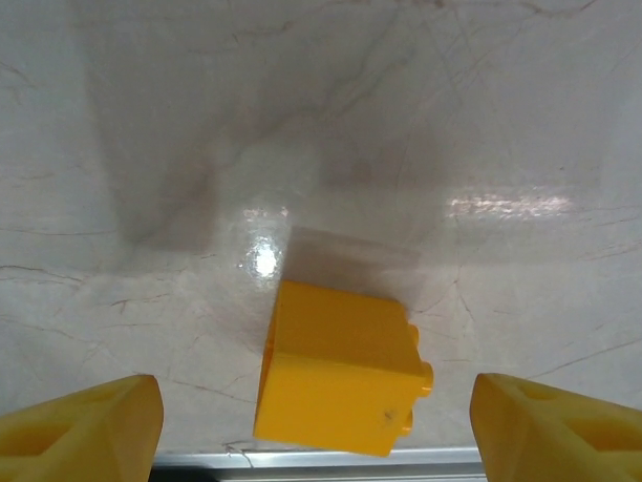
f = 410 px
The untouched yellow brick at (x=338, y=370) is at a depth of 10.0 cm.
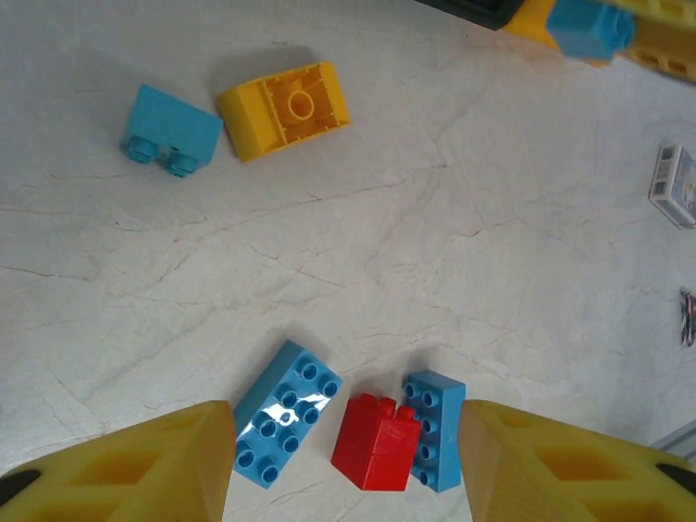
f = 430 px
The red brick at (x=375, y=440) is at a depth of 22.2 cm.
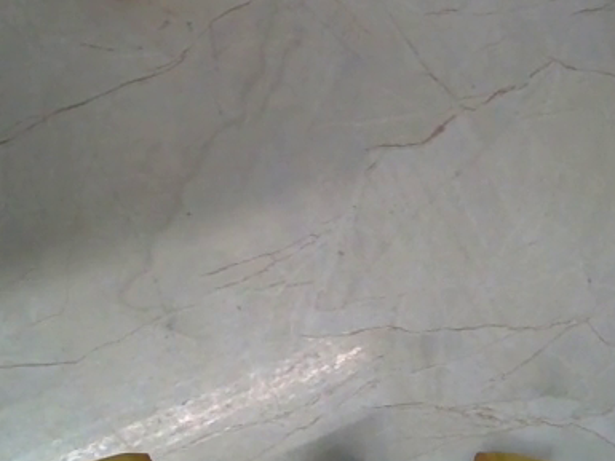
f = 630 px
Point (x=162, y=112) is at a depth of 14.4 cm.
